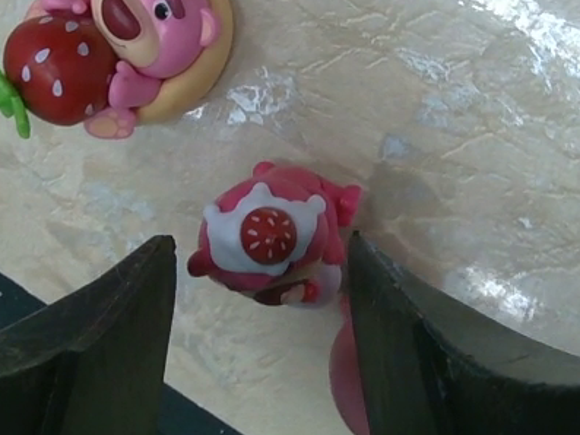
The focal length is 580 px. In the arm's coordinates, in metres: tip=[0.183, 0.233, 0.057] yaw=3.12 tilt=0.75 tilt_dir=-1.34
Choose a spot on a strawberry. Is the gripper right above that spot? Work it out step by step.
Strawberry: pixel (60, 69)
Going straight down, the gripper lands at: (258, 245)
Offset right in the picture ≈ -0.051 m
Offset up in the picture ≈ 0.045 m
Picture right, in the arm's axes = (cos(yaw), sin(yaw)) = (cos(3.12), sin(3.12)) = (-1.000, 0.022)
Picture up, in the arm's axes = (-sin(yaw), cos(yaw)) = (-0.022, -1.000)
Move = offset right * picture right + offset up * picture up = -0.051 * (-1.000, 0.022) + 0.045 * (-0.022, -1.000) = (0.050, -0.046) m
New position = tip + move = (0.183, 0.233) + (0.050, -0.046) = (0.233, 0.187) m
Distance to move = sqrt(0.050^2 + (-0.046)^2) = 0.068 m
Lined up (within 0.02 m)? 0.068 >= 0.02, so no
